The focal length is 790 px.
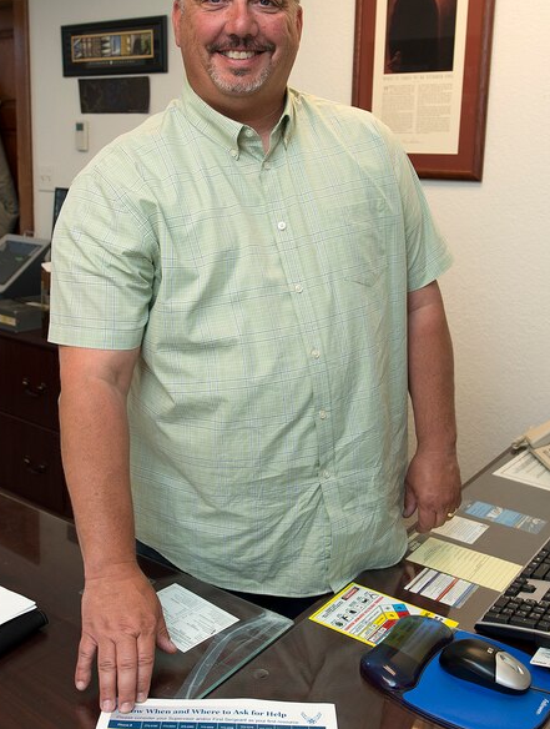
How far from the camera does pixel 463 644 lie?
1012 mm

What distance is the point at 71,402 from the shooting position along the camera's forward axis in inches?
46.4

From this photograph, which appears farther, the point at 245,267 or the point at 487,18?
the point at 487,18

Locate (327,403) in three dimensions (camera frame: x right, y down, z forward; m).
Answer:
(0.08, 0.06, 1.28)

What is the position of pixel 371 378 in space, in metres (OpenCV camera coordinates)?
(0.16, 0.02, 1.33)

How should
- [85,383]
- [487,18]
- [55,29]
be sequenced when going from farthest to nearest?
[55,29] > [487,18] > [85,383]

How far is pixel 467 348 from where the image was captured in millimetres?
2577

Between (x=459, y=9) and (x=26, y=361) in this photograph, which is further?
(x=26, y=361)

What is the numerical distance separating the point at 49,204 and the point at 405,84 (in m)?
1.99

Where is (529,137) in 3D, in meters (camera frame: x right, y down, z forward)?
(0.74, -0.66, 2.34)

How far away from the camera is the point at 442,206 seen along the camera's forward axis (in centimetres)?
255

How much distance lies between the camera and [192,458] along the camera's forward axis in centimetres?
128

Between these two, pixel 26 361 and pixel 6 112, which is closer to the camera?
pixel 26 361

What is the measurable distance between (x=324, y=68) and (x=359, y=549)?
1.95 metres

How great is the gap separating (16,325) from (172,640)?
7.22 feet

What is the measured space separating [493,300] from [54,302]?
5.33ft

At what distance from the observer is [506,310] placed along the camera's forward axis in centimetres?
247

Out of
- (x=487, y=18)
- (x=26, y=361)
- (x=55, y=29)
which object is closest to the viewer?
(x=487, y=18)

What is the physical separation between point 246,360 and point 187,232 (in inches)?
8.6

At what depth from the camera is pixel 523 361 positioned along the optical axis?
246 centimetres

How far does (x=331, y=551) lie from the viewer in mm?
1303

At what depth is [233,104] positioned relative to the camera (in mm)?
1316

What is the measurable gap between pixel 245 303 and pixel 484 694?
649mm
